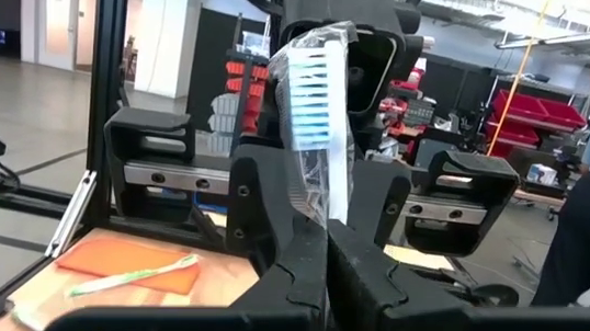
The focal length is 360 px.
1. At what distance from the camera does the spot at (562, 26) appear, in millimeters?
4442 millimeters
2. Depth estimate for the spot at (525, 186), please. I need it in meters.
2.386 meters
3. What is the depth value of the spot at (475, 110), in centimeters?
411.7 centimeters
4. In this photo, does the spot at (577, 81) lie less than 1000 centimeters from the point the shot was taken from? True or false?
true
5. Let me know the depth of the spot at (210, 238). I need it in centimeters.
64.4 centimeters
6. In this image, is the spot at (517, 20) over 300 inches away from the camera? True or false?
false
